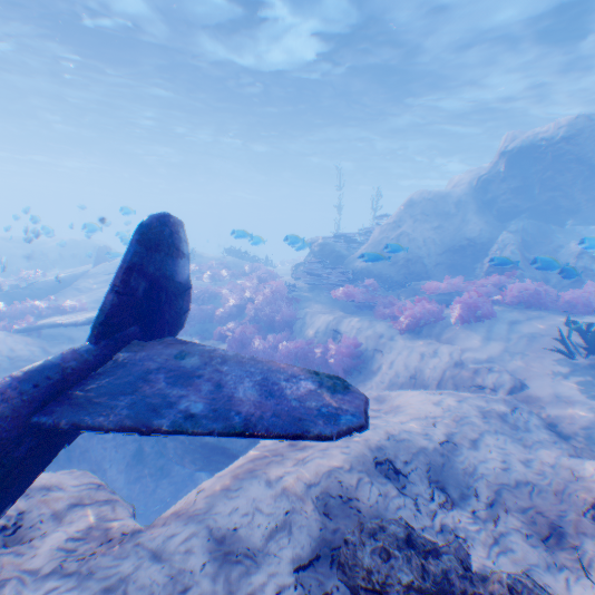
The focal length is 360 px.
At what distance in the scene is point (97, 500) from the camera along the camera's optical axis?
3464 millimetres

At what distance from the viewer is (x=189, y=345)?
389 centimetres

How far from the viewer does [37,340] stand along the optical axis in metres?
11.2

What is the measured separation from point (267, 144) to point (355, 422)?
33.0 m

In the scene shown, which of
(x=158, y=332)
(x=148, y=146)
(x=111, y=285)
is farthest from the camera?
(x=148, y=146)

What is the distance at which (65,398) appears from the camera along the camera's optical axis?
284 centimetres

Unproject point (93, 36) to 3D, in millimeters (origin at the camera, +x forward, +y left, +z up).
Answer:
(15843, 9677, 12358)

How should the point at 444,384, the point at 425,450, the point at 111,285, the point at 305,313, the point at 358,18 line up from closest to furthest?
the point at 111,285
the point at 425,450
the point at 444,384
the point at 305,313
the point at 358,18

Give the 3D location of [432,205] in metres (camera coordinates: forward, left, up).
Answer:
(15.43, -5.75, 3.97)

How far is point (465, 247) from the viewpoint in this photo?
47.8ft

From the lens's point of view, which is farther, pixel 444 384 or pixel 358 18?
pixel 358 18

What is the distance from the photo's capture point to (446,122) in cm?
2500

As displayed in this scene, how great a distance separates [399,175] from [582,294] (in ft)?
117

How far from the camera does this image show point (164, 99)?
2290cm

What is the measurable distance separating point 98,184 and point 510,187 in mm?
65884

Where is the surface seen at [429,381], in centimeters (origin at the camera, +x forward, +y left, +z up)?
(846, -301, -191)

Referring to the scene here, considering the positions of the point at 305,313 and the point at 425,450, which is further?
the point at 305,313

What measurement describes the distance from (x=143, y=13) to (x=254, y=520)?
1867 cm

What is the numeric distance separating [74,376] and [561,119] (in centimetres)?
1664

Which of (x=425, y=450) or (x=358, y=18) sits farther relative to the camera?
(x=358, y=18)

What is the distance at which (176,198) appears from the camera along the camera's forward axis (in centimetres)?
7609

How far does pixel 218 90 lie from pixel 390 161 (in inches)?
812

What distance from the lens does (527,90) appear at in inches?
785
